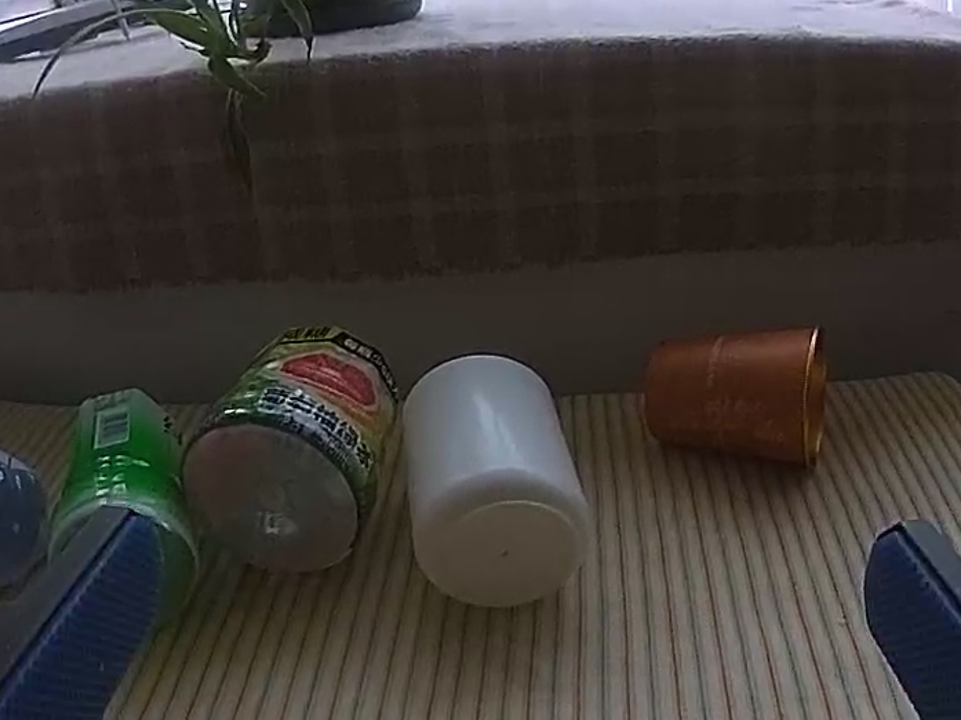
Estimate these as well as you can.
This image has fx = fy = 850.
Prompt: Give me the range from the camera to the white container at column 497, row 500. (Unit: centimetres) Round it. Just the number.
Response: 31

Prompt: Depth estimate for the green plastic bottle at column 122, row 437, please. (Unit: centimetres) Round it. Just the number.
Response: 36

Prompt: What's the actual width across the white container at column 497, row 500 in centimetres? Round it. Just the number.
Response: 7

